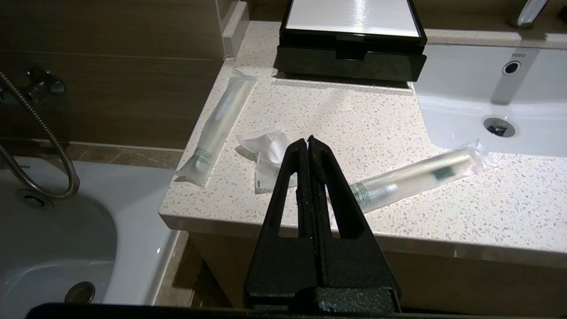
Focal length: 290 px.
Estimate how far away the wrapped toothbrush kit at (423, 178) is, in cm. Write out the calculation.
True size ≈ 3.6 cm
Edge pixels: (418, 161), (428, 190)
Size in the image = sqrt((428 - 418)^2 + (190 - 161)^2) = 31 px
Depth = focal length * true size / size in the image = 290 * 3.6 / 31 = 33.7 cm
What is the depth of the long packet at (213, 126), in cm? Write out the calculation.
True size ≈ 3.3 cm
Edge pixels: (205, 122), (228, 134)
Size in the image = sqrt((228 - 205)^2 + (134 - 122)^2) = 26 px
Depth = focal length * true size / size in the image = 290 * 3.3 / 26 = 36.8 cm
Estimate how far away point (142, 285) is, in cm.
48.8
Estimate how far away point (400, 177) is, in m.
0.322
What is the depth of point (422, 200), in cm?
31.5
